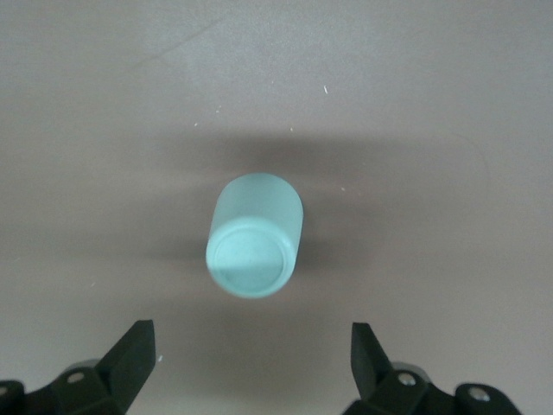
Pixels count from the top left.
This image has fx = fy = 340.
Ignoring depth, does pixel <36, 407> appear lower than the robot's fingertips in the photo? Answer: Yes.
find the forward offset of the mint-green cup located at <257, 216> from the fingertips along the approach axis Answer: 50 mm or so.
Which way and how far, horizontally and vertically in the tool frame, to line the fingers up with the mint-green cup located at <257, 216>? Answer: The gripper should go 2 mm to the left and 49 mm up.
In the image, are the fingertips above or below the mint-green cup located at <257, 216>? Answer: In the image, the fingertips are below the mint-green cup located at <257, 216>.
